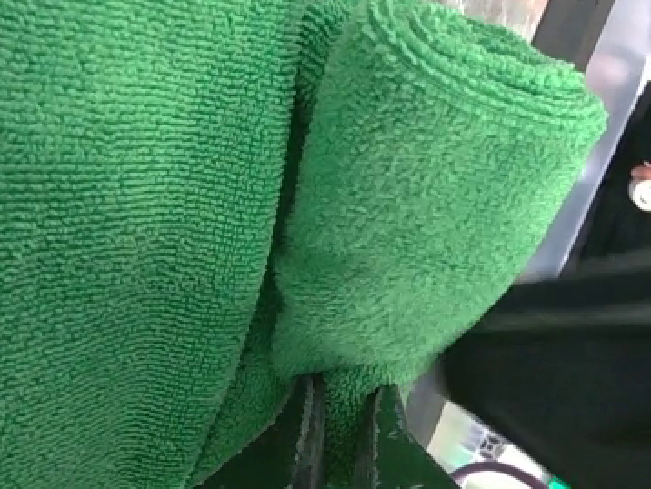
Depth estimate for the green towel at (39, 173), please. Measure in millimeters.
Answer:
approximately 89 mm
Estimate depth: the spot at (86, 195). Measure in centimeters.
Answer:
approximately 9.5 cm
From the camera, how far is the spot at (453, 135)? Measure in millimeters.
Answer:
approximately 107 mm
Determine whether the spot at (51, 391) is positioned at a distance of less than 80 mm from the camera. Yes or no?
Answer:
no
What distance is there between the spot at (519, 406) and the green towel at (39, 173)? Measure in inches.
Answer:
approximately 3.6 in
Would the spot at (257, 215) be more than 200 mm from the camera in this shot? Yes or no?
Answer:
no
